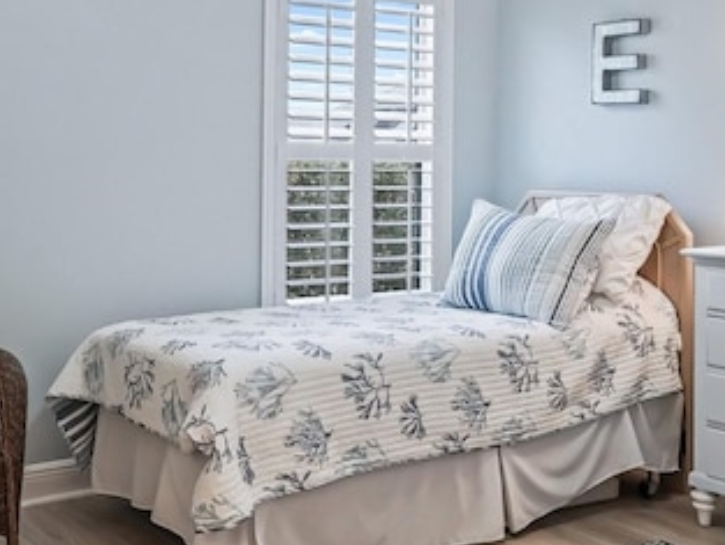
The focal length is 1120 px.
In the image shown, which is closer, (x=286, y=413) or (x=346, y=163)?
(x=286, y=413)

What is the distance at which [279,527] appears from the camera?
3.29 m

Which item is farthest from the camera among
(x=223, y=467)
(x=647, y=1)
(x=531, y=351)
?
(x=647, y=1)

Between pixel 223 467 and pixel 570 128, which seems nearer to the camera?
pixel 223 467

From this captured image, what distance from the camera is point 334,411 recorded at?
131 inches

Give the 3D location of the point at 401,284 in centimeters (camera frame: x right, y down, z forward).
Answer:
(17, 5, 489)

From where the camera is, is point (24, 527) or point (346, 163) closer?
point (24, 527)

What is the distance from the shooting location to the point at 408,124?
486cm

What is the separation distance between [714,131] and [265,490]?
228 cm

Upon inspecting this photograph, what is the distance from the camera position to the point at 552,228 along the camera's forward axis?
4.07m

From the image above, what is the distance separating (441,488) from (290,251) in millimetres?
1323

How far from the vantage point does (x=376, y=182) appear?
4.78 metres

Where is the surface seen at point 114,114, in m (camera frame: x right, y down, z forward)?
(-0.91, -0.58, 4.09)

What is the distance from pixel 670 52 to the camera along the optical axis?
4.41m

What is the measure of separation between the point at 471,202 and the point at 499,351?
1531mm

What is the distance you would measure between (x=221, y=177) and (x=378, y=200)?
2.48 ft

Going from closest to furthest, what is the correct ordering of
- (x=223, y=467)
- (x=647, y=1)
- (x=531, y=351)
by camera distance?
(x=223, y=467) < (x=531, y=351) < (x=647, y=1)

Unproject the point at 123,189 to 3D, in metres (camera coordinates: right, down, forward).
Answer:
(-0.89, -0.31, 4.14)

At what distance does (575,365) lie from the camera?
3.87m

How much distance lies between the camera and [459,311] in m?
4.14

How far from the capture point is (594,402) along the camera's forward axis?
12.8ft

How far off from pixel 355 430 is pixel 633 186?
1.88m

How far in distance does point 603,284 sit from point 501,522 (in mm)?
972
